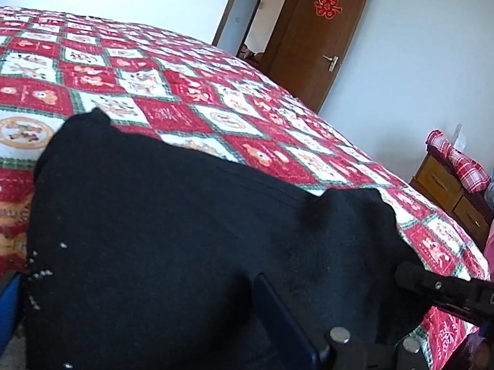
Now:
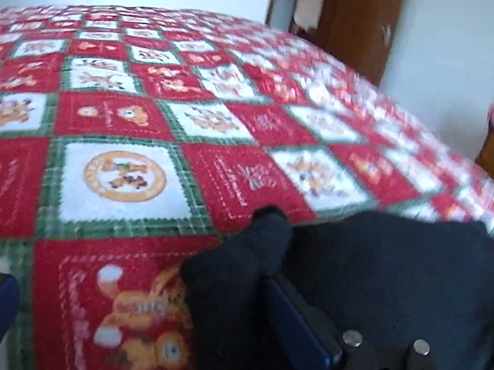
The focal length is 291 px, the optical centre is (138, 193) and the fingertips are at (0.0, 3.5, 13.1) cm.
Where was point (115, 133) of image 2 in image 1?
[24, 106]
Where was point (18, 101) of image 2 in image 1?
out of view
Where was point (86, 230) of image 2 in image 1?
out of view
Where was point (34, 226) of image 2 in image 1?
out of view
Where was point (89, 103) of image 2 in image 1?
[11, 85]
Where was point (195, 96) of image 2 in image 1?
[107, 89]
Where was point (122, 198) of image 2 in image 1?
[16, 145]
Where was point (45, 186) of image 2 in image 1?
out of view
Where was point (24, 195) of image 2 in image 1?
out of view
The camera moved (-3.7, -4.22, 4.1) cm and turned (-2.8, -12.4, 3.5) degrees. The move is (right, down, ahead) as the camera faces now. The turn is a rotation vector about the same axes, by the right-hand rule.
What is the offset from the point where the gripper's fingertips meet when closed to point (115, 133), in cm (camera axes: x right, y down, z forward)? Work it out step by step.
In image 1: (24, 106)
Lens distortion: too large to triangulate
Depth by eye ≈ 21.9 cm
Right of the camera = (x - centre x) × depth / focal length = (115 - 138) × 21.9 / 291 = -1.7 cm
Down from the camera = (y - centre y) × depth / focal length = (133 - 193) × 21.9 / 291 = -4.5 cm
From the fingertips = (right, down, depth) - fingertips = (-1.7, -4.5, 21.9) - (0.0, 3.5, 13.1) = (-1.7, -8.0, 8.8) cm
Would closing now pinch that exact spot? no
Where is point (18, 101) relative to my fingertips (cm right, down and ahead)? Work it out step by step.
In image 1: out of view, so can't triangulate
Depth by eye ≈ 24.8 cm
Right of the camera ≈ -11.3 cm
Down from the camera ≈ -8.7 cm
From the fingertips = (right, down, depth) - fingertips = (-11.3, -8.7, 24.8) - (0.0, 3.5, 13.1) = (-11.3, -12.2, 11.7) cm
Would closing now pinch that exact spot? no
